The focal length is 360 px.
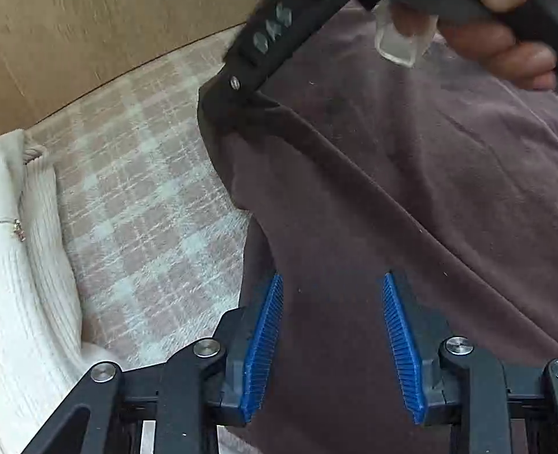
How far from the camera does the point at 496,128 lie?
0.198 meters

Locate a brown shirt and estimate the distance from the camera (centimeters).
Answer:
(484, 227), 17.1 centimeters

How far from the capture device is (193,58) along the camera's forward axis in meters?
0.297

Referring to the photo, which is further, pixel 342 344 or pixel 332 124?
pixel 332 124

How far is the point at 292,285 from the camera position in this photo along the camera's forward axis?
0.173 metres

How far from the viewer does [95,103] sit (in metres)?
0.283

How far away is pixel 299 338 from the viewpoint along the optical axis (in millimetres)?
161

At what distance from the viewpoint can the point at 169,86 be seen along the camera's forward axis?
0.933 feet

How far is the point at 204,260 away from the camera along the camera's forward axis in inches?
8.51

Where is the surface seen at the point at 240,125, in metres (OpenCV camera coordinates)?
(-0.025, -0.063, 0.218)

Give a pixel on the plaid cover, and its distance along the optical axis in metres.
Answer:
[143,198], 0.238 metres

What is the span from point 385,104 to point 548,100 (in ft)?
0.471

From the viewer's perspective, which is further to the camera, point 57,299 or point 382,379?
point 57,299

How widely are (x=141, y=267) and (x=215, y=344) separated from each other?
0.150m

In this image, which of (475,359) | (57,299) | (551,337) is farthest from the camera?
(57,299)

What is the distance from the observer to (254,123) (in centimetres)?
21.6

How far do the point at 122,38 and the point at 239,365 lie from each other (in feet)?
1.024

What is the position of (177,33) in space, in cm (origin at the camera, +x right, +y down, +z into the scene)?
(-10.5, -18.0, 29.6)

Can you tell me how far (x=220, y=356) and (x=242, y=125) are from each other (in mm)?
166
